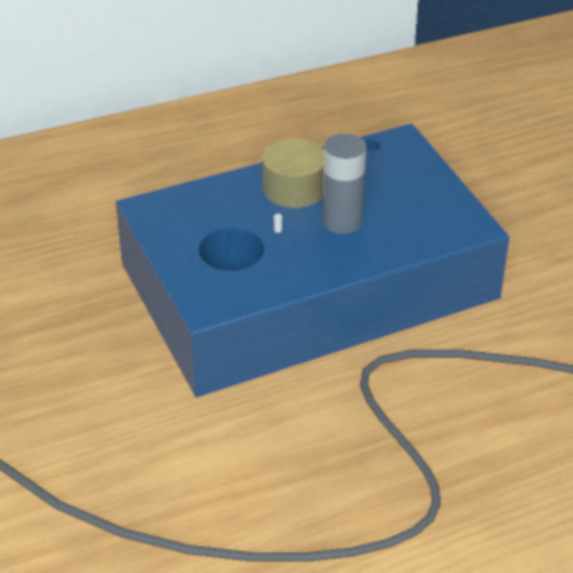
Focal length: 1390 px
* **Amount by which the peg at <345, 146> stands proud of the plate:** 5.3 centimeters
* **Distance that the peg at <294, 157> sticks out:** 2.2 centimeters
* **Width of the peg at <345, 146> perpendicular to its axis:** 2.3 centimeters
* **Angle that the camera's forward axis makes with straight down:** 47 deg
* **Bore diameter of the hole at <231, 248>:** 3.6 centimeters
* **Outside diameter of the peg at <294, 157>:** 3.7 centimeters
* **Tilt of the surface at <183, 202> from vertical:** 90 deg
